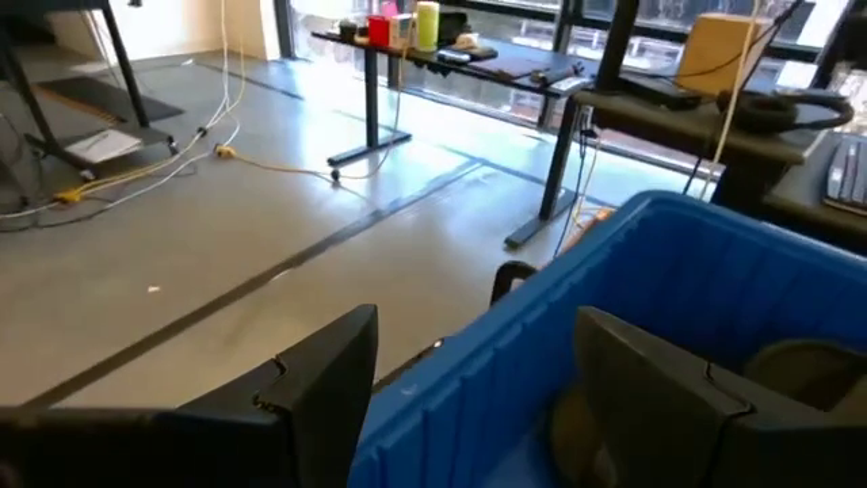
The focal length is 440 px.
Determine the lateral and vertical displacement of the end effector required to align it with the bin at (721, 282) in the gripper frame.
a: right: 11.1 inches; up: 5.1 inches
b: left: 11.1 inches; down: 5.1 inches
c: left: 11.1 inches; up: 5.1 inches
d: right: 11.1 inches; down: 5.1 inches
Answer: d
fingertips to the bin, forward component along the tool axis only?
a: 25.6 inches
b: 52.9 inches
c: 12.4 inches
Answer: c
